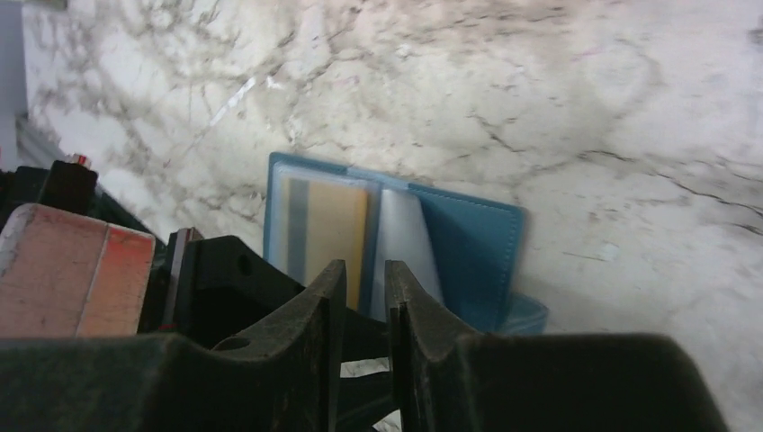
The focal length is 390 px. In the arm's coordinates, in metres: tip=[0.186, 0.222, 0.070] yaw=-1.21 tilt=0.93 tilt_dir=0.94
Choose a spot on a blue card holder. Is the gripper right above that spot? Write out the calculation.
Blue card holder: pixel (475, 225)
Where the gripper would land: (437, 241)
Gap right in the picture: about 0.019 m
Gap up in the picture: about 0.010 m
Picture right, in the arm's axes = (cos(yaw), sin(yaw)) = (cos(-1.21), sin(-1.21)) = (0.353, -0.936)
Picture up, in the arm's axes = (-sin(yaw), cos(yaw)) = (0.936, 0.353)
Move = gap right * picture right + gap up * picture up = 0.019 * (0.353, -0.936) + 0.010 * (0.936, 0.353) = (0.016, -0.014) m
New position = tip + move = (0.186, 0.222) + (0.016, -0.014) = (0.202, 0.208) m
Distance to move = sqrt(0.016^2 + (-0.014)^2) = 0.021 m
Lined up (within 0.02 m)? 0.021 >= 0.02, so no
